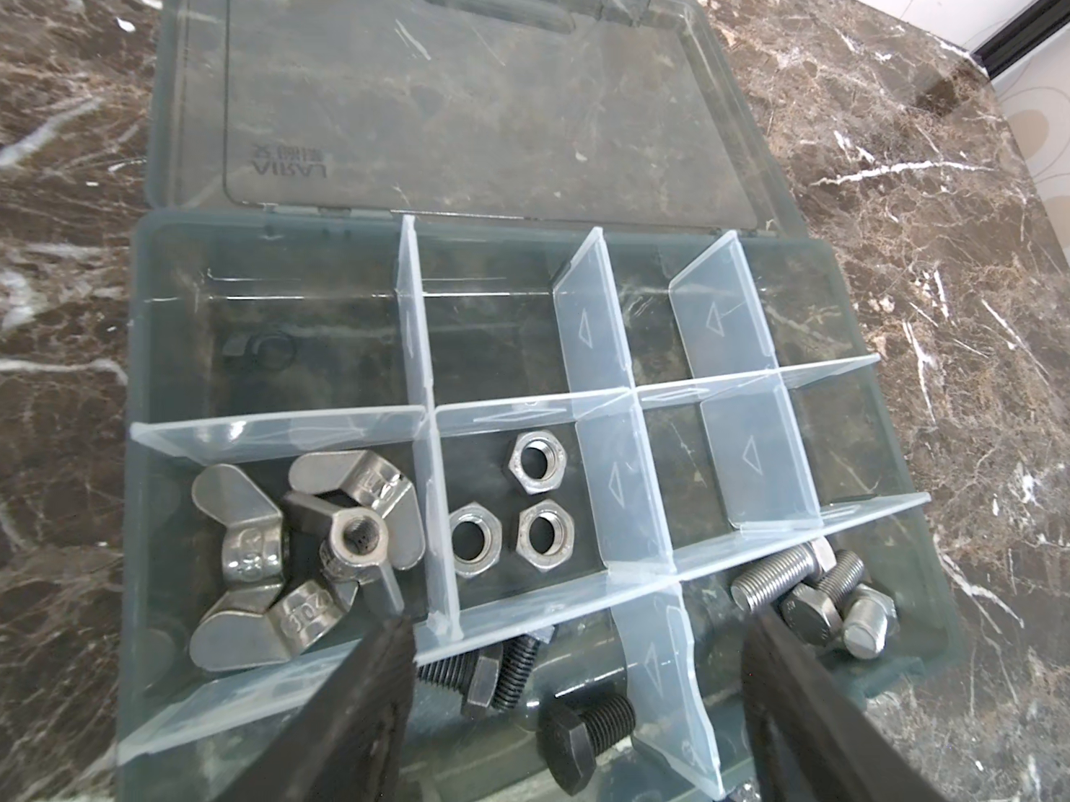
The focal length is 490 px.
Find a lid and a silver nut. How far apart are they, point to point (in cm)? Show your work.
Lid: pixel (472, 76), depth ≈ 26.5 cm
Silver nut: pixel (554, 554), depth ≈ 19.5 cm
Difference in the image plane ≈ 22.4 cm
Depth difference = 26.5 − 19.5 = 7.0 cm
Distance = √(difference in the image plane² + depth difference²) = √(22.4² + 7.0²) = 23.5 cm
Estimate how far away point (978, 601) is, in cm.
29.9
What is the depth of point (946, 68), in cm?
51.2
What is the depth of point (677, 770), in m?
0.166
